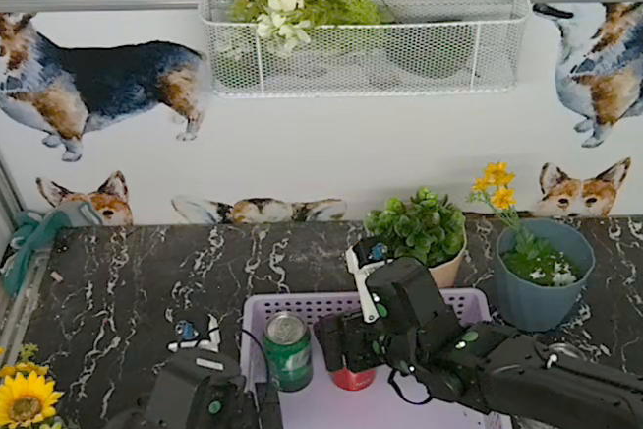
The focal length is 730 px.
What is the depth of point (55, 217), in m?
1.227
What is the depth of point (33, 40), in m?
1.008
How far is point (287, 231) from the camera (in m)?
1.242
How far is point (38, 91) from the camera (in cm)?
107.3
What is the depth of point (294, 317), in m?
0.967
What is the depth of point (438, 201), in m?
1.064
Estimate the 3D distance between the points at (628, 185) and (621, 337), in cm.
29.0
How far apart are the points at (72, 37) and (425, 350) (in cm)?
67.5
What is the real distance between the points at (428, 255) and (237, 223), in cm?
38.1
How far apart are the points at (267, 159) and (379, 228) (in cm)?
24.8
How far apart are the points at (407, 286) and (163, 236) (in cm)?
65.2
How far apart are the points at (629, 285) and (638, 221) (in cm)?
14.5
